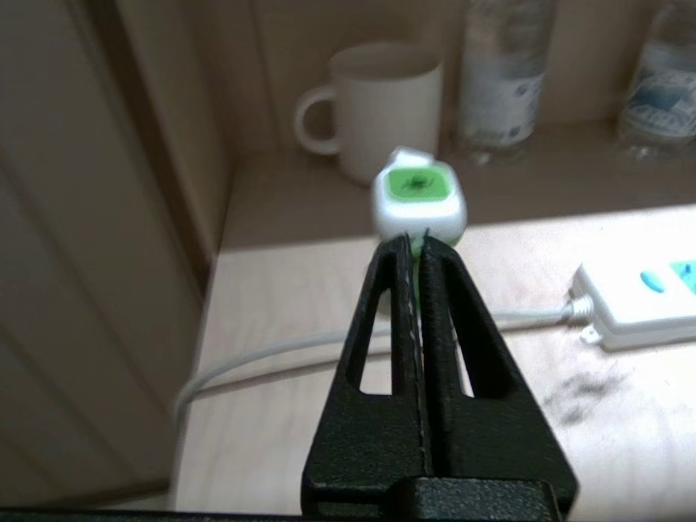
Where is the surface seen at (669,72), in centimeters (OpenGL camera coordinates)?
(27.0, 15.9, -38.1)

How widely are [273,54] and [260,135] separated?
78 mm

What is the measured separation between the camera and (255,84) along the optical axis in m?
0.45

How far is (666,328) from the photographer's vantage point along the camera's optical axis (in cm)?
27.1

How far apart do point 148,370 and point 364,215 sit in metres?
0.54

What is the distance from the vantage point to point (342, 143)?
1.366 ft

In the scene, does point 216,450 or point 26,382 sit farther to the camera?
point 26,382

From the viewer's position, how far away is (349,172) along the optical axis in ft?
1.42

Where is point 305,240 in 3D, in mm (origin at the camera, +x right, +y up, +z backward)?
(-33, 16, -382)

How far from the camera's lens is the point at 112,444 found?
88.9 cm

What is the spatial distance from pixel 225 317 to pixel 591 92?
418 millimetres

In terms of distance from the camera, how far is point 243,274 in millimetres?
354

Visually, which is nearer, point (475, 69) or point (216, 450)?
point (216, 450)

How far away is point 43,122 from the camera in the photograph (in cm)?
49.7

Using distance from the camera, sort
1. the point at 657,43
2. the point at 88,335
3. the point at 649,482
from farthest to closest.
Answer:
the point at 88,335 → the point at 657,43 → the point at 649,482

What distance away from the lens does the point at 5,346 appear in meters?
0.70

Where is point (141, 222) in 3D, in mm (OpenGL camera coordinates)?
(-247, 46, -586)

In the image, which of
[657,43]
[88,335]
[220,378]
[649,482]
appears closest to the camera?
[649,482]

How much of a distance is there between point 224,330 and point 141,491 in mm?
908

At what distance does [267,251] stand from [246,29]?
0.20 meters

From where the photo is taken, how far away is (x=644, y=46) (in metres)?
0.40

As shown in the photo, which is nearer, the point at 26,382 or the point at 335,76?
the point at 335,76

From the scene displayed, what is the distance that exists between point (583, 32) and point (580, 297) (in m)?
0.28
